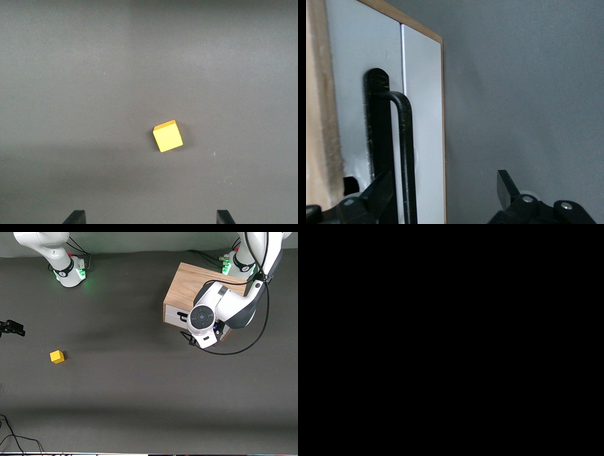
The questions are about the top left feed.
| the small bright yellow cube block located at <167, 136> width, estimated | 0.054 m |
